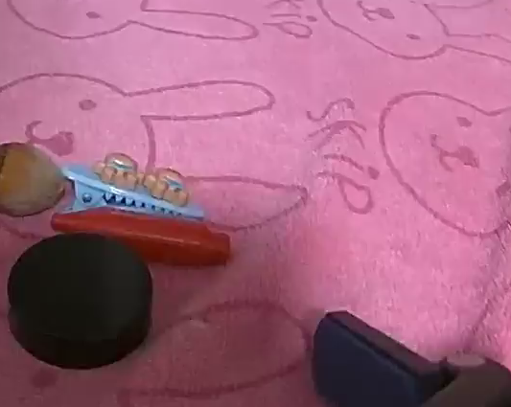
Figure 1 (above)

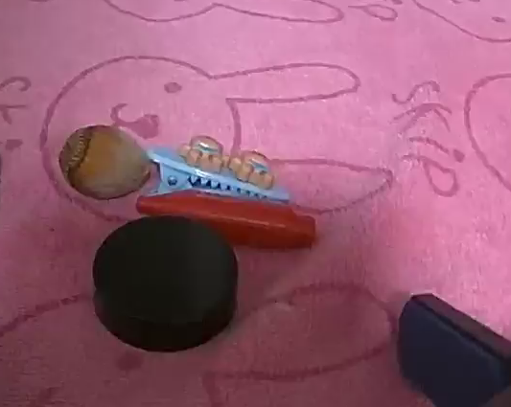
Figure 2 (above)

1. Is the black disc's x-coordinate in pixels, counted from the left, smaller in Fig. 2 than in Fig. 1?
no
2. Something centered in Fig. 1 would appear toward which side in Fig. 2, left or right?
right
